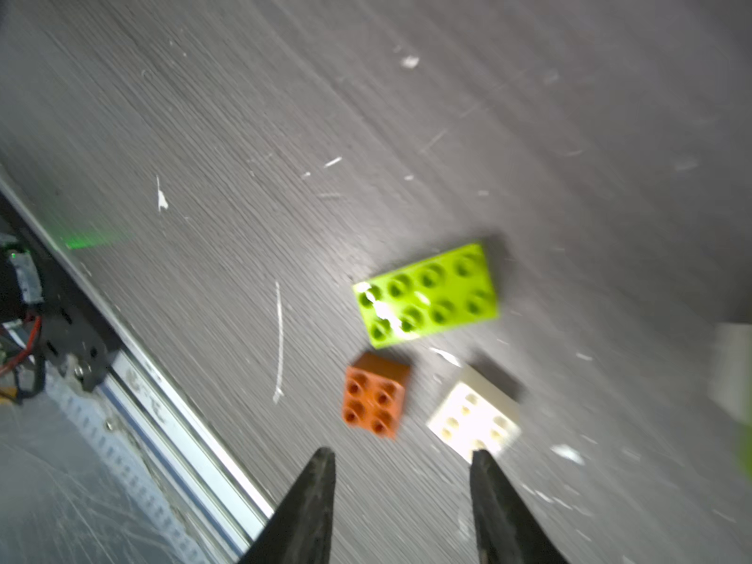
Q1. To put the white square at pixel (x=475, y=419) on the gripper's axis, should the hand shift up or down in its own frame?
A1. Down.

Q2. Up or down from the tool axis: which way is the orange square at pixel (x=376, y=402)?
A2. Down.

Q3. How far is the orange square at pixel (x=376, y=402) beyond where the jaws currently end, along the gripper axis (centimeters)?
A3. Roughly 5.5 centimeters.

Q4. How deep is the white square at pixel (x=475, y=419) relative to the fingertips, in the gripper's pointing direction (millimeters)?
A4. Roughly 44 millimeters.

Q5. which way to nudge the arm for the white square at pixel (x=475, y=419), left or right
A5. Right.

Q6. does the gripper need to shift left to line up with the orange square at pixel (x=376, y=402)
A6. Yes.

